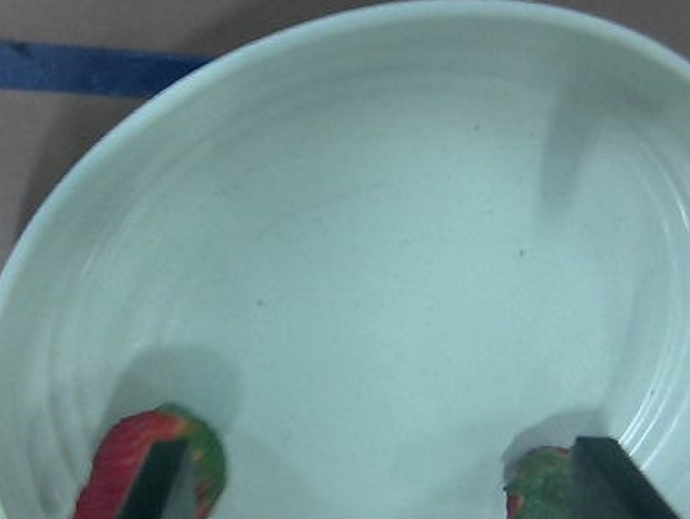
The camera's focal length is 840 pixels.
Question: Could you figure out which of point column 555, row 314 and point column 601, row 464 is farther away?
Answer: point column 555, row 314

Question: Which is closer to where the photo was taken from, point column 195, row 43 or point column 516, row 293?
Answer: point column 195, row 43

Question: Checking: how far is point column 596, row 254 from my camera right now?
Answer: 20.5 cm

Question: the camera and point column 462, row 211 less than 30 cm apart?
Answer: yes

